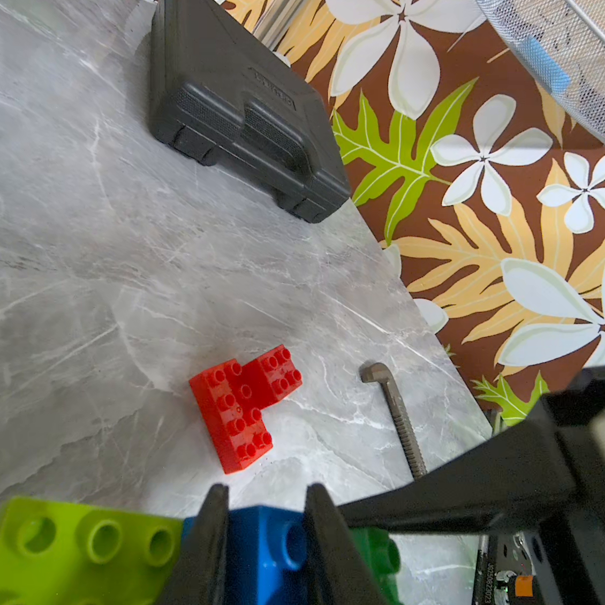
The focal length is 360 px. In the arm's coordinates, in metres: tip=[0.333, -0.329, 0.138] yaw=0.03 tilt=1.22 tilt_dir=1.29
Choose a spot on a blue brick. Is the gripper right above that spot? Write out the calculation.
Blue brick: at (268, 559)
Where the gripper would land: (264, 508)
Gap right in the picture ≈ -0.006 m
Gap up in the picture ≈ -0.011 m
Picture right, in the arm's axes = (cos(yaw), sin(yaw)) = (cos(0.03), sin(0.03)) = (1.000, 0.030)
Picture up, in the arm's axes = (-sin(yaw), cos(yaw)) = (-0.030, 1.000)
Move = gap right × picture right + gap up × picture up = -0.006 × (1.000, 0.030) + (-0.011) × (-0.030, 1.000) = (-0.006, -0.011) m
Target = tip + move = (0.333, -0.329) + (-0.006, -0.011) = (0.327, -0.340) m
Distance to move = √((-0.006)² + (-0.011)²) = 0.013 m
Lined up (within 0.02 m)? 0.013 < 0.02, so yes
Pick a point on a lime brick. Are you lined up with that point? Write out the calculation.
Lime brick: at (65, 553)
Where the gripper would land: (264, 508)
Gap right in the picture ≈ -0.041 m
Gap up in the picture ≈ -0.010 m
Picture right, in the arm's axes = (cos(yaw), sin(yaw)) = (cos(0.03), sin(0.03)) = (1.000, 0.030)
Picture up, in the arm's axes = (-sin(yaw), cos(yaw)) = (-0.030, 1.000)
Move = gap right × picture right + gap up × picture up = -0.041 × (1.000, 0.030) + (-0.010) × (-0.030, 1.000) = (-0.041, -0.011) m
Target = tip + move = (0.333, -0.329) + (-0.041, -0.011) = (0.292, -0.340) m
Distance to move = √((-0.041)² + (-0.011)²) = 0.042 m
Lined up (within 0.02 m)? 0.042 ≥ 0.02, so no
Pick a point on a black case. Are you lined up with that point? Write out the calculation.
Black case: at (237, 114)
Where the gripper would land: (264, 508)
Gap right in the picture ≈ 0.019 m (as if seen from straight overhead; perspective puts the point's pixel left of the landing spot)
Gap up in the picture ≈ 0.304 m
Picture right, in the arm's axes = (cos(yaw), sin(yaw)) = (cos(0.03), sin(0.03)) = (1.000, 0.030)
Picture up, in the arm's axes = (-sin(yaw), cos(yaw)) = (-0.030, 1.000)
Move = gap right × picture right + gap up × picture up = 0.019 × (1.000, 0.030) + 0.304 × (-0.030, 1.000) = (0.010, 0.305) m
Target = tip + move = (0.333, -0.329) + (0.010, 0.305) = (0.343, -0.024) m
Distance to move = √(0.010² + 0.305²) = 0.305 m
Lined up (within 0.02 m)? 0.305 ≥ 0.02, so no
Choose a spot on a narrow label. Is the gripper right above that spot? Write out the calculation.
Narrow label: at (488, 583)
Where the gripper would land: (264, 508)
Gap right in the picture ≈ 0.399 m
Gap up in the picture ≈ -0.012 m
Picture right, in the arm's axes = (cos(yaw), sin(yaw)) = (cos(0.03), sin(0.03)) = (1.000, 0.030)
Picture up, in the arm's axes = (-sin(yaw), cos(yaw)) = (-0.030, 1.000)
Move = gap right × picture right + gap up × picture up = 0.399 × (1.000, 0.030) + (-0.012) × (-0.030, 1.000) = (0.399, 0.000) m
Target = tip + move = (0.333, -0.329) + (0.399, 0.000) = (0.732, -0.329) m
Distance to move = √(0.399² + 0.000²) = 0.399 m
Lined up (within 0.02 m)? 0.399 ≥ 0.02, so no
